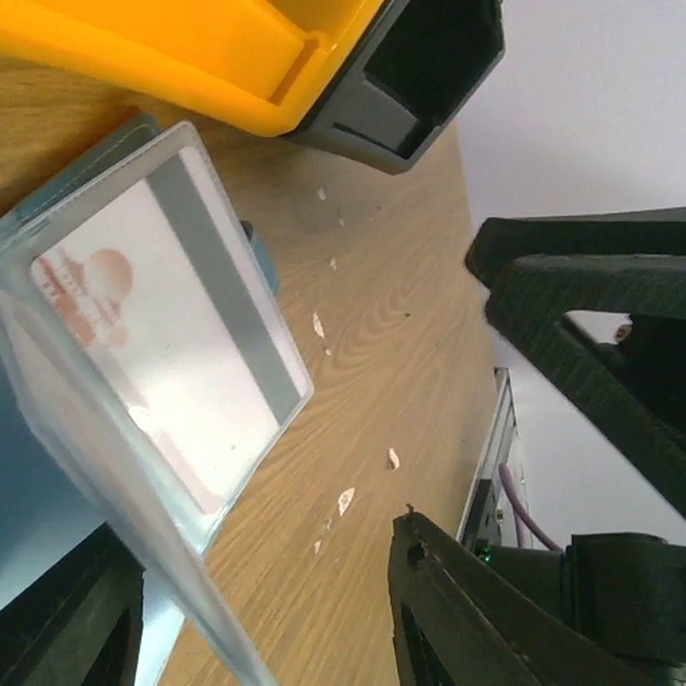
Along the approach axis only, how far from the fingertips to the bright orange plastic bin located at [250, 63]? Give it in millimeters. Return JSON. -> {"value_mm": 79}
Tell me the sideways distance I'd have to cover to line up with the bright orange plastic bin. Give it in millimeters. Return JSON. Count right as positive. -> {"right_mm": -4}
